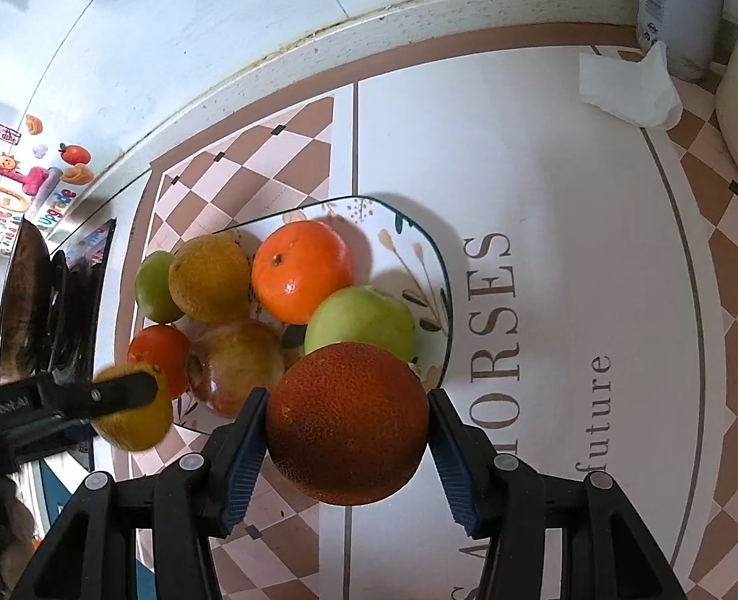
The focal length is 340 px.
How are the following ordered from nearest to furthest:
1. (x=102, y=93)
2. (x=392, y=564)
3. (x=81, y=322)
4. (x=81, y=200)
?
(x=392, y=564) < (x=102, y=93) < (x=81, y=322) < (x=81, y=200)

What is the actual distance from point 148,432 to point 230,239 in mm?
141

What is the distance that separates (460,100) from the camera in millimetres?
220

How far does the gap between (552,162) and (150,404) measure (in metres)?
0.28

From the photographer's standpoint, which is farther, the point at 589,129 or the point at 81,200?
the point at 81,200

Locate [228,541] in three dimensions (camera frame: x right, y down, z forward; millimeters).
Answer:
(-116, 204, 217)

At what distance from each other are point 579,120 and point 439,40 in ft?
0.49

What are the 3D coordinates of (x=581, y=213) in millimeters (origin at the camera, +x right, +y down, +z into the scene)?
(128, -52, 172)

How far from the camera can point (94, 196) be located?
1.446ft

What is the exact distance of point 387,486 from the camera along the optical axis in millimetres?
83

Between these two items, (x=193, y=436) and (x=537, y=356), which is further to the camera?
(x=193, y=436)

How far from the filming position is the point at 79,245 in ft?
1.56

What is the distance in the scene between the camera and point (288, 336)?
0.22 meters

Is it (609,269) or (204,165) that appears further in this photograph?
(204,165)

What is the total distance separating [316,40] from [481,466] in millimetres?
338

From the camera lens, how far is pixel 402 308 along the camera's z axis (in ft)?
0.54

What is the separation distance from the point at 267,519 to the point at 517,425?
0.618 ft

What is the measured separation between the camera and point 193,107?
0.31m

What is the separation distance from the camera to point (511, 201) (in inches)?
7.53

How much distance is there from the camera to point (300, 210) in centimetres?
21.8

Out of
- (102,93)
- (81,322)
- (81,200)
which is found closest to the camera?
(102,93)

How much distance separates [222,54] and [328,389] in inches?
13.70

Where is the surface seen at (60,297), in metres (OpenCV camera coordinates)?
(-0.462, -0.007, 0.355)
